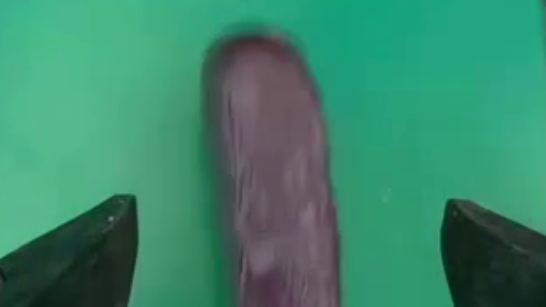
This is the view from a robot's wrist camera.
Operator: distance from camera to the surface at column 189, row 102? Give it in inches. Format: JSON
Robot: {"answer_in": 8.2}
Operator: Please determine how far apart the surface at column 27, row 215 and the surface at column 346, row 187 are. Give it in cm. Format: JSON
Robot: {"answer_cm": 11.1}
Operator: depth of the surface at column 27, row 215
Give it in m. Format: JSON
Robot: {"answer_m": 0.183}
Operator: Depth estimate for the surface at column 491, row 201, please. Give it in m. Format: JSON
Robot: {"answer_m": 0.215}
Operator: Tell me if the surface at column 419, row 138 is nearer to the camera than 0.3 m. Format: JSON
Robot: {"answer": true}
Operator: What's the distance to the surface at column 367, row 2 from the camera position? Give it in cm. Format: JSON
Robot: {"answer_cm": 24.1}
